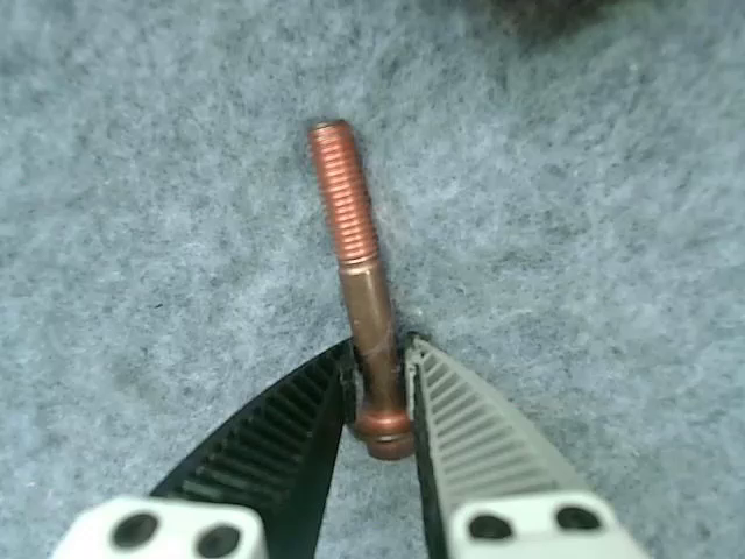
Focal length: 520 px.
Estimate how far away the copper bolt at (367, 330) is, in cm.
11.6
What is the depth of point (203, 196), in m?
0.11
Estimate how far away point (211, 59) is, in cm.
10.4
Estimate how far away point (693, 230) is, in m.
0.11
